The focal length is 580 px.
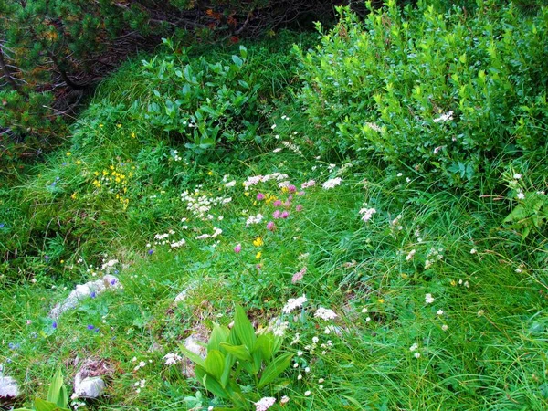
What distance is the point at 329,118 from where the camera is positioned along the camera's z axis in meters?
4.10

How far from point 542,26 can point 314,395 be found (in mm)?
2189

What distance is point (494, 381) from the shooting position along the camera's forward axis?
2.35 metres

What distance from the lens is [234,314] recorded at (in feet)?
9.47

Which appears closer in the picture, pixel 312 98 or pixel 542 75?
pixel 542 75

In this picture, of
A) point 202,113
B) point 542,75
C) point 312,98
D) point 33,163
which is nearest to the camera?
point 542,75

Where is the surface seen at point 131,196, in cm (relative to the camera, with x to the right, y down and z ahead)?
(-123, -7, 500)

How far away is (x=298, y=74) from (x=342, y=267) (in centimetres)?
223

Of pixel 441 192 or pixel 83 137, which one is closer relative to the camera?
pixel 441 192

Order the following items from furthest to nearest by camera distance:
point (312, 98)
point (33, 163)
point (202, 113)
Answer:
point (33, 163) → point (202, 113) → point (312, 98)

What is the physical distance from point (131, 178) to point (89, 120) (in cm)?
124

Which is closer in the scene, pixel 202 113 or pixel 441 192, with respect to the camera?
pixel 441 192

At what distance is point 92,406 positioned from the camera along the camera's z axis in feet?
10.4

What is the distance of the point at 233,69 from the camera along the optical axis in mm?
5227

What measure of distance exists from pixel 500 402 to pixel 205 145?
128 inches

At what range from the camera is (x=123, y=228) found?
15.7 ft

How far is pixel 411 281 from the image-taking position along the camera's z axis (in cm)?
295

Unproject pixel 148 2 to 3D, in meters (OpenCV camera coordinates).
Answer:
(-1.33, -2.15, 6.12)

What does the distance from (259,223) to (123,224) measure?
62.2 inches

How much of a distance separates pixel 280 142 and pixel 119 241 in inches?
61.6

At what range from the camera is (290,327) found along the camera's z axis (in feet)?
9.59

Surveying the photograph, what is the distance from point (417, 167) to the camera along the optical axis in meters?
3.21

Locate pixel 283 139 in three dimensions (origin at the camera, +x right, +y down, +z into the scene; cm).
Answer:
(8, -56, 491)
